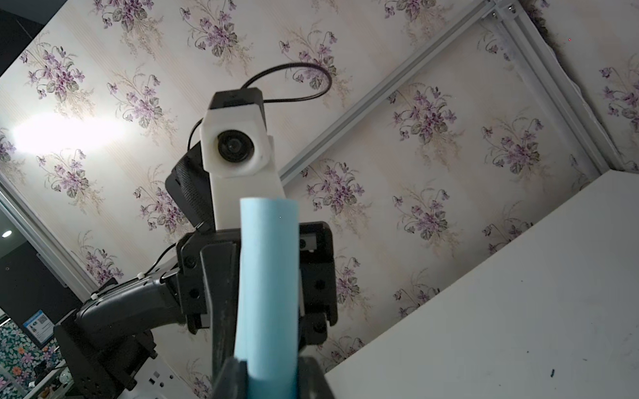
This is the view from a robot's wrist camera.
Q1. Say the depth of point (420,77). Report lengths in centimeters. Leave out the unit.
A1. 70.5

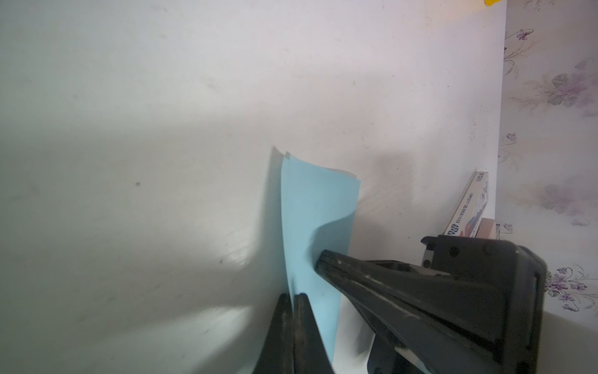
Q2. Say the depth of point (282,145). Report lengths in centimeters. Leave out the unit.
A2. 8.9

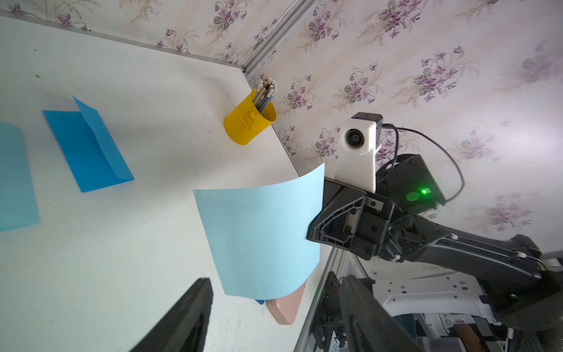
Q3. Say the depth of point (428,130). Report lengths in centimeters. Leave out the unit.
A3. 64.8

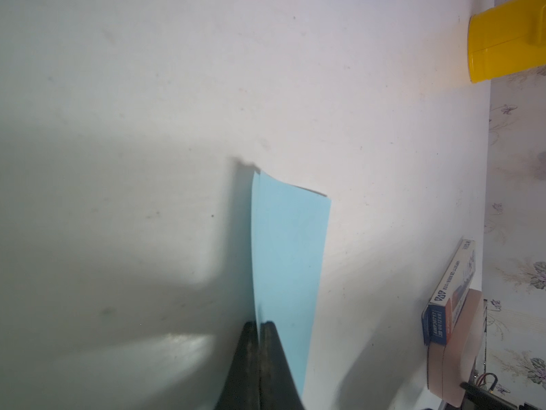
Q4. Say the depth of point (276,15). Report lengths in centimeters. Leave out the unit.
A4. 9.7

